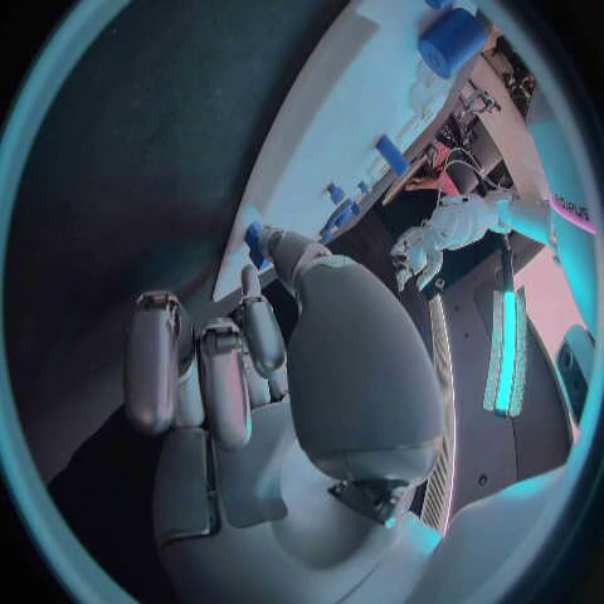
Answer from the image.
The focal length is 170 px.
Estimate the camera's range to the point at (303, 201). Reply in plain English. 13.1 centimetres or so.
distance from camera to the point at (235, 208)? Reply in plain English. Roughly 10.7 centimetres.
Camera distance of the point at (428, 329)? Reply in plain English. I'd say 186.4 centimetres.
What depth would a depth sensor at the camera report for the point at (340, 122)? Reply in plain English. The point at (340, 122) sits about 7.8 centimetres away.
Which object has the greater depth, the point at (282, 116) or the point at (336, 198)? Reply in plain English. Farther: the point at (336, 198)
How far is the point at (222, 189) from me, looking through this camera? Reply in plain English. The camera is 8.6 centimetres from the point at (222, 189).
